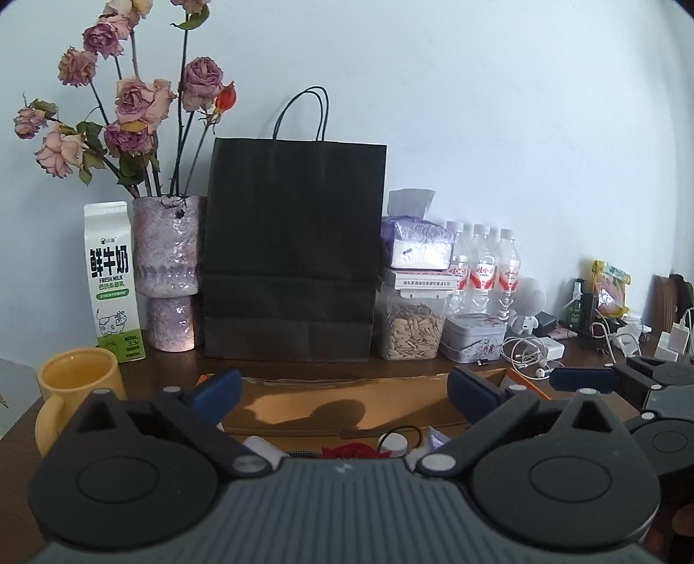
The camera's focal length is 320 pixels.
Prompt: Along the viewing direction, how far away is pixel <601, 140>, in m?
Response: 0.600 meters

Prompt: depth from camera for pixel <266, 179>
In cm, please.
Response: 42.9 centimeters

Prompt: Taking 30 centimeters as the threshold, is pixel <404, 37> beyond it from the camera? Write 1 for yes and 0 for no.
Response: 1

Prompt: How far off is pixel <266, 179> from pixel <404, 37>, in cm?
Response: 41.1 centimeters

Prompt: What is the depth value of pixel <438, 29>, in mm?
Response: 488 millimeters

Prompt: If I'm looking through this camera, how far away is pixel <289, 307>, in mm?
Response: 466 millimeters

